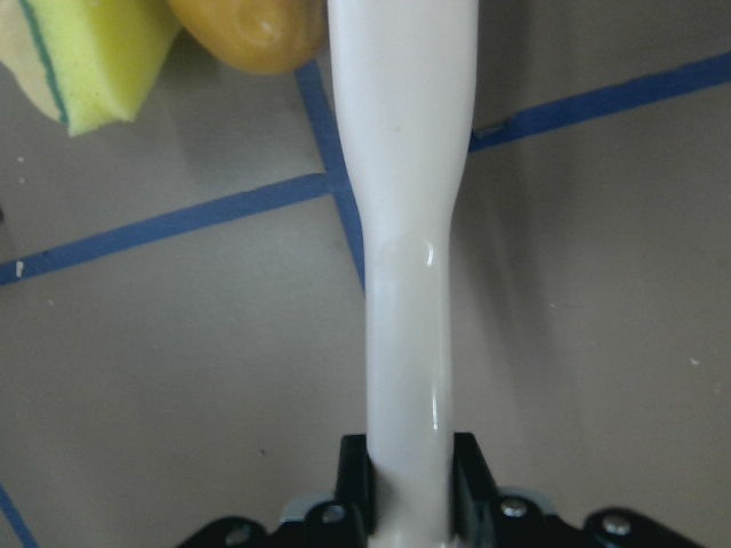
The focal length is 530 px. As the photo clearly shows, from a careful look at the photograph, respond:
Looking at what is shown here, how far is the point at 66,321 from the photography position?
0.248 m

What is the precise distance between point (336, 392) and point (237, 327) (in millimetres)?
54

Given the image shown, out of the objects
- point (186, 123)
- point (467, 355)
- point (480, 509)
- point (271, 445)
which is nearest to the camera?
point (480, 509)

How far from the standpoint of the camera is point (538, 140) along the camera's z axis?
0.648 ft

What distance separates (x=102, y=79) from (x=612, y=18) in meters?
0.167

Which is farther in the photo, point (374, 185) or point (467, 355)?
point (467, 355)

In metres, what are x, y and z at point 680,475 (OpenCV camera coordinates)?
(0.142, 0.091, 0.239)

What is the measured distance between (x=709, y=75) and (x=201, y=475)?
11.06 inches

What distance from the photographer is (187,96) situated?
8.12 inches

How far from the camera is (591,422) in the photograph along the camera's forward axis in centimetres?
23.5

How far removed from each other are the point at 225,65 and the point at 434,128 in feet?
0.353

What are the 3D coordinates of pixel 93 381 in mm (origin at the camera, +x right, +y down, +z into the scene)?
(-134, 52, 259)

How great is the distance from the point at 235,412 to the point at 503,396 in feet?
0.412

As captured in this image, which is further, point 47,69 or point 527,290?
point 527,290

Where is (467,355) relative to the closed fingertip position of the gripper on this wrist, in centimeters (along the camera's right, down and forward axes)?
(3.2, -2.3, 7.0)

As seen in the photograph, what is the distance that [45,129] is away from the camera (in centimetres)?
21.7

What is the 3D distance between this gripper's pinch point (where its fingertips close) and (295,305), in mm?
95

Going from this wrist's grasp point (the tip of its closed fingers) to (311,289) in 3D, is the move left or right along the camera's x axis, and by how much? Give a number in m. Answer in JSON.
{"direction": "left", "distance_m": 0.036}

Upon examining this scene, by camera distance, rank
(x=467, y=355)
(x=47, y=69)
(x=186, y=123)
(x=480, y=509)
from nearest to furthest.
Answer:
(x=480, y=509) → (x=47, y=69) → (x=186, y=123) → (x=467, y=355)

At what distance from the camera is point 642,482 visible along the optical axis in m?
0.243

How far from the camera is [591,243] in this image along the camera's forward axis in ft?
0.683

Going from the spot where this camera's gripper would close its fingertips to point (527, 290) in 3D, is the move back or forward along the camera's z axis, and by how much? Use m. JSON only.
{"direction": "forward", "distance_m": 0.057}

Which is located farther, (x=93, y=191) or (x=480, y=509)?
(x=93, y=191)

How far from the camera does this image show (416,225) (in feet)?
0.440

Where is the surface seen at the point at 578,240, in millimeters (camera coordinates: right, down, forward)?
(83, -14, 208)

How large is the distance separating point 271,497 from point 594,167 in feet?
0.710

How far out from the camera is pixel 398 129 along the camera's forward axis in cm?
13.1
